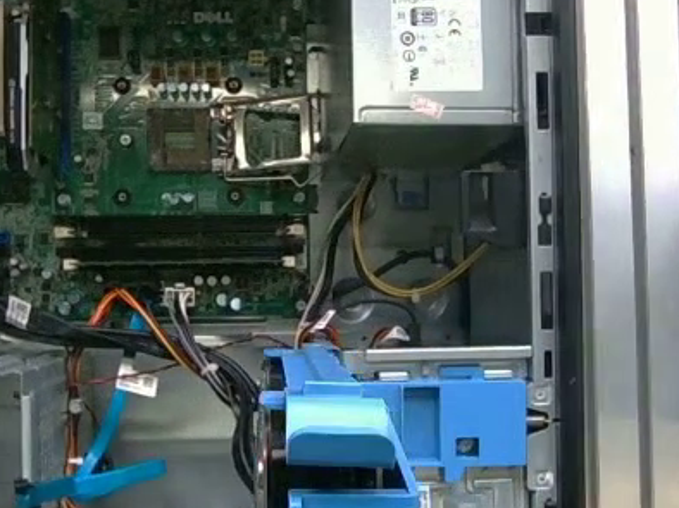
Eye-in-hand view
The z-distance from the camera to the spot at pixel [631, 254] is 511 mm.
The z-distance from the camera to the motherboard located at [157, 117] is 450 mm.
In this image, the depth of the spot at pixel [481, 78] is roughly 334 mm.
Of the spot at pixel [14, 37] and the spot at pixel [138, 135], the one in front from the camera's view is the spot at pixel [14, 37].
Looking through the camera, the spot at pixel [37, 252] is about 435 mm away.
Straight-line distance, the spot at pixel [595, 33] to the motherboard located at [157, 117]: 319 mm.
